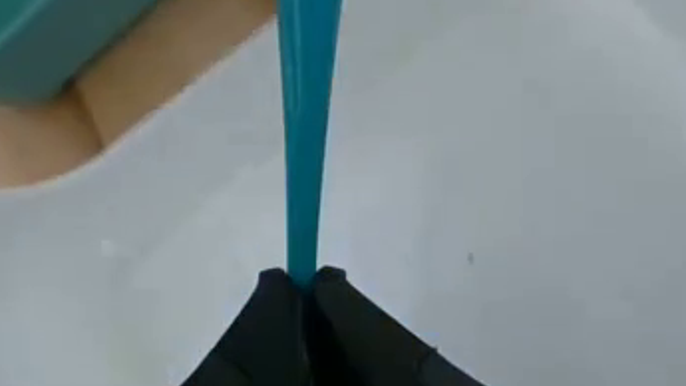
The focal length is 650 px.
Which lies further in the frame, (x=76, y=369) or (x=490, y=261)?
(x=76, y=369)

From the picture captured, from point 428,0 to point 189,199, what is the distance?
3.82 inches

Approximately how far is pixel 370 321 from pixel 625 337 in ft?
0.351

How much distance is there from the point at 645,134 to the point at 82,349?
7.10 inches

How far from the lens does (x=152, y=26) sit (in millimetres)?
222

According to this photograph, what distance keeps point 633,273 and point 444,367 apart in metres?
0.114

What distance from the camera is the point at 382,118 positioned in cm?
19.7

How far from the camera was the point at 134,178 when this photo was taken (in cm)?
21.4

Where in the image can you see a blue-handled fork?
[309, 42]

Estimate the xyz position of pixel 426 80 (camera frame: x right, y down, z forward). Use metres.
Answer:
(0.024, -0.033, 0.195)

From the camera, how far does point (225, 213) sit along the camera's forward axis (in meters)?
0.203

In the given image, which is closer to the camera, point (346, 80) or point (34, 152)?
point (346, 80)

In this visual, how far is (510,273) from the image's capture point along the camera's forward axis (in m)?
0.180

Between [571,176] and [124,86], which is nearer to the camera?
[571,176]

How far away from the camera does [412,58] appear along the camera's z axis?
19.8cm

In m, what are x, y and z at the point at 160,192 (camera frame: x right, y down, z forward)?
(-0.062, 0.000, 0.210)

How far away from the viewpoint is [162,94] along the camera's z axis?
8.52 inches

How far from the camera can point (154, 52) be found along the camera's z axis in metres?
0.220
